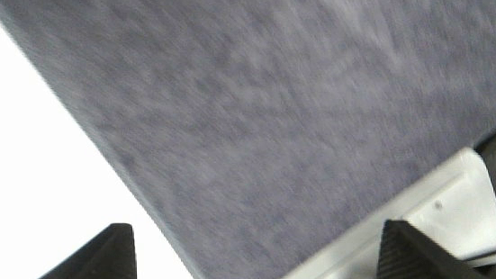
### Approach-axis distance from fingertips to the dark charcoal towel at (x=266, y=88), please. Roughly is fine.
15cm.

